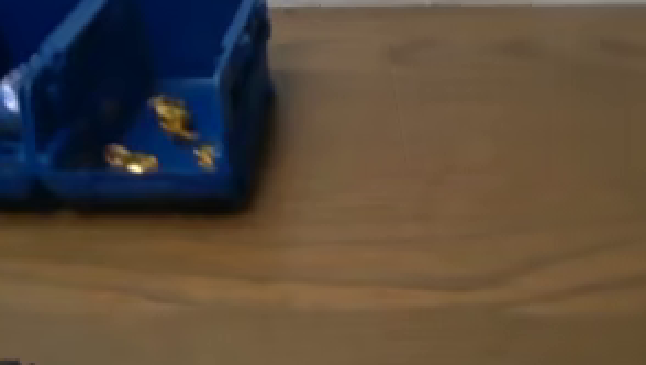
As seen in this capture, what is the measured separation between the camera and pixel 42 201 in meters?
0.402

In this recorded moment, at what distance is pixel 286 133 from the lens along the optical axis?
1.503 feet

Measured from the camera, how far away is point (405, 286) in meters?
0.343

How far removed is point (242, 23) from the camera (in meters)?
0.397

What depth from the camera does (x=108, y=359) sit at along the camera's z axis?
12.71 inches

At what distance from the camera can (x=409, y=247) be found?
36.4cm

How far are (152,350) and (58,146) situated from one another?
0.409 ft

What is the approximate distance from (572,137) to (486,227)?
106mm

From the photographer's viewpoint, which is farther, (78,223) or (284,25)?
(284,25)

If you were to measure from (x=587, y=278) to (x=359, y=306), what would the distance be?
0.110 m

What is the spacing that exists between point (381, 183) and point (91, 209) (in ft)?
0.526

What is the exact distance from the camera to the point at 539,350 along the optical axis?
306mm

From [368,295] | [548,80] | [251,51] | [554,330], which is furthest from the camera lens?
[548,80]

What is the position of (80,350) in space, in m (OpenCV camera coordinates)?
(-0.105, 0.073, 0.328)

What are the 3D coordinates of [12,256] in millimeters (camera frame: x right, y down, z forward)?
(-156, 37, 381)

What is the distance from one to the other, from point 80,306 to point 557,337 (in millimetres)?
219

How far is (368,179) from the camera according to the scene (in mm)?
413

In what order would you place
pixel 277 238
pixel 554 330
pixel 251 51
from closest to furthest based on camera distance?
pixel 554 330, pixel 277 238, pixel 251 51

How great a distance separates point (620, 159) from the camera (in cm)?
41.2

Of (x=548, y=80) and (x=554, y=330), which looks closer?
(x=554, y=330)

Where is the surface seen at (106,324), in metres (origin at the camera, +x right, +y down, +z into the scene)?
(-0.097, 0.064, 0.340)

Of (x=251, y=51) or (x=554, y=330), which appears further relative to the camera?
(x=251, y=51)

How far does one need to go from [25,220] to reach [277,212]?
0.136 m
